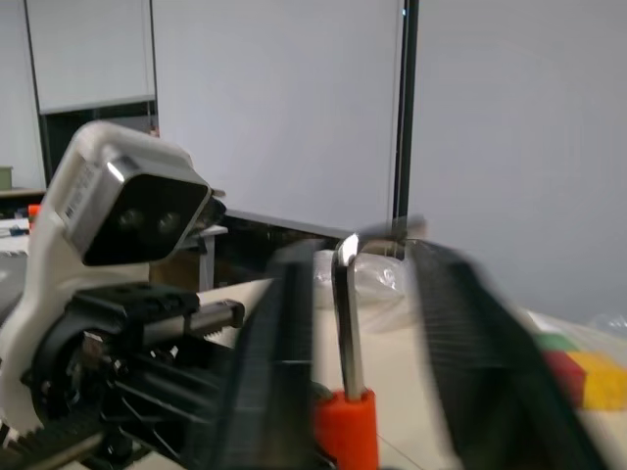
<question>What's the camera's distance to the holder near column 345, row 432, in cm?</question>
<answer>9.1 centimeters</answer>
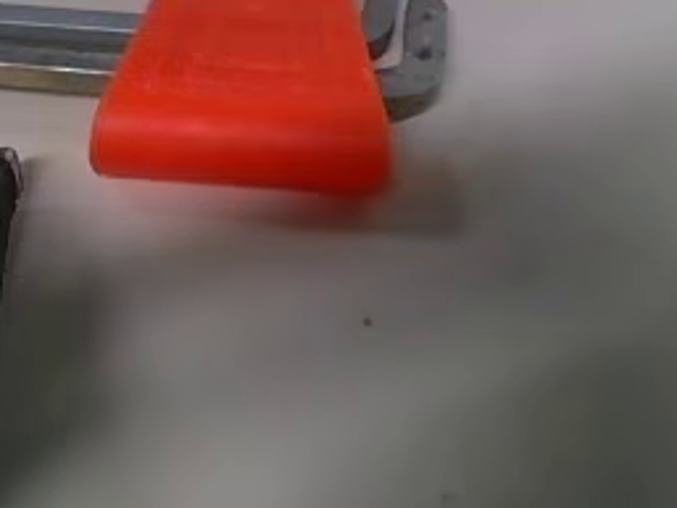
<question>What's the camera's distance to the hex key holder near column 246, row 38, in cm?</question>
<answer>10.4 centimeters</answer>
